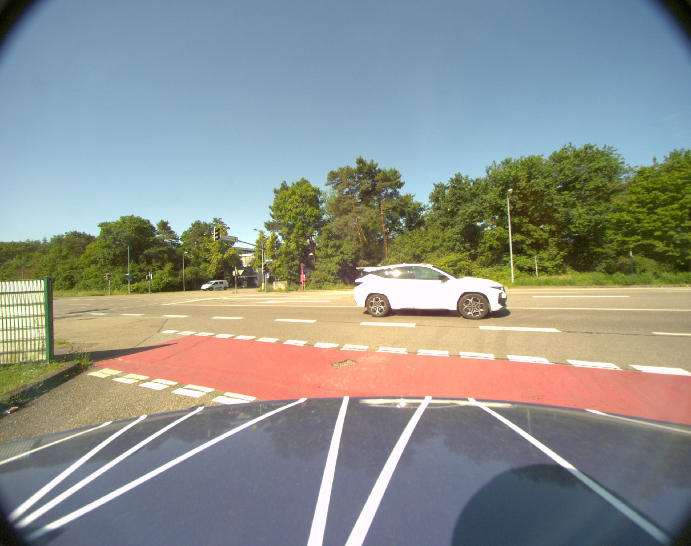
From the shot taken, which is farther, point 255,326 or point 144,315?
point 144,315

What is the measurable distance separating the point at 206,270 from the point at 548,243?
60.0m

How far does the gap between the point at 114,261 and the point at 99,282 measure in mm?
10548

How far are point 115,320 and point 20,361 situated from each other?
761cm

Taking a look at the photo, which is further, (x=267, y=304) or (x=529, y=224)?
(x=529, y=224)

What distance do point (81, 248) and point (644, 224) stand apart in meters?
93.2

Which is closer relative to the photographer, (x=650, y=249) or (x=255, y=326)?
(x=255, y=326)

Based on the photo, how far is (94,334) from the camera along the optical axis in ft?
24.8

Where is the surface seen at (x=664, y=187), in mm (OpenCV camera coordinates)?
(22972, -6359, 17557)

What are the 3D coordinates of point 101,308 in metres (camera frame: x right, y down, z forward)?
(-15.36, 2.08, 15.22)

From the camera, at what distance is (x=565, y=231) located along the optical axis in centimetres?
2612

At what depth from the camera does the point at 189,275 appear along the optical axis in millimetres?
47380

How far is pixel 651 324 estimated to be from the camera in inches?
209

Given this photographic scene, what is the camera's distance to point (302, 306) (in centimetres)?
1184

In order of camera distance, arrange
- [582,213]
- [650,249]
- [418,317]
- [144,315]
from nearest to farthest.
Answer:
[418,317] < [144,315] < [650,249] < [582,213]

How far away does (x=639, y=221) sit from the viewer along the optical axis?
61.3 feet

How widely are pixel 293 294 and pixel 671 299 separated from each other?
2080cm

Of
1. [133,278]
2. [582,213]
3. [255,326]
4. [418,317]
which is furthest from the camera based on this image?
[133,278]

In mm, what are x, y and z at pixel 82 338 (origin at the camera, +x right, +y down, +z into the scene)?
(-7704, 1831, 7079)

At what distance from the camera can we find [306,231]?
31895mm

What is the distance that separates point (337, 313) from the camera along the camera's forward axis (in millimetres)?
9233

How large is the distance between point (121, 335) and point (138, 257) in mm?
57342

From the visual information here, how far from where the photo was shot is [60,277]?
50989 mm
